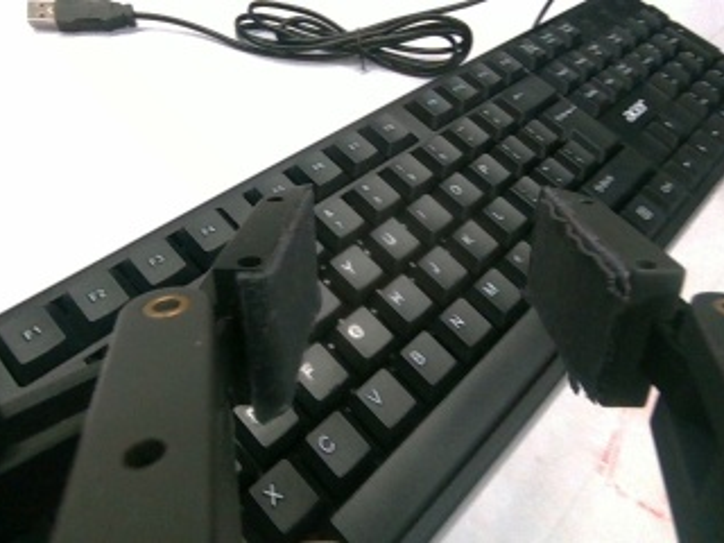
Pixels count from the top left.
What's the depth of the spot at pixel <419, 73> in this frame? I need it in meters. 0.258 meters.
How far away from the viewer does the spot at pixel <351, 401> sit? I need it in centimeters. The camera is 14.4 centimeters from the spot at pixel <351, 401>.
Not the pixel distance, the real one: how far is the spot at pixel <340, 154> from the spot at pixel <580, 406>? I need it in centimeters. Around 12.9 centimeters.
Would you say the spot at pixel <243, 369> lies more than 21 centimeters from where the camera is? No.
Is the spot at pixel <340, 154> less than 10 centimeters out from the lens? No.
